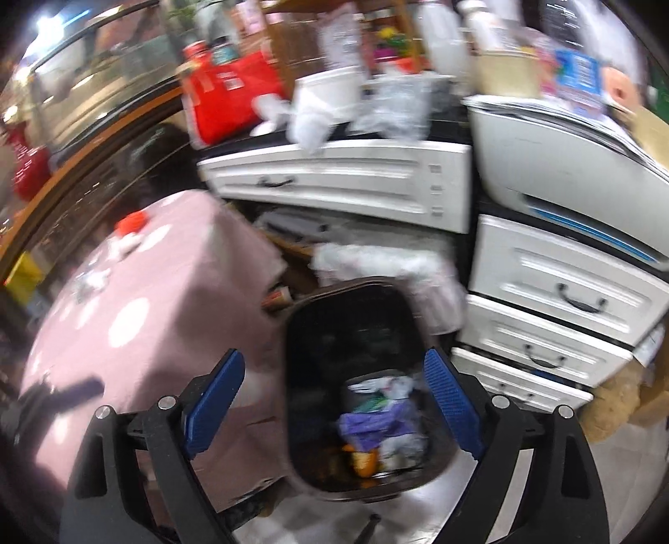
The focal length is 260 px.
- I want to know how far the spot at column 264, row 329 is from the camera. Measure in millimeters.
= 346
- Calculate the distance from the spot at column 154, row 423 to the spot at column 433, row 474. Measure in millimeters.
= 249
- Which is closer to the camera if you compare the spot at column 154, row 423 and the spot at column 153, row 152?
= spot at column 154, row 423
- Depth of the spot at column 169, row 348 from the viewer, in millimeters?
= 184
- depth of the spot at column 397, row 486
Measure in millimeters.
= 188
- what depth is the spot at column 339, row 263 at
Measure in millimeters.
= 588
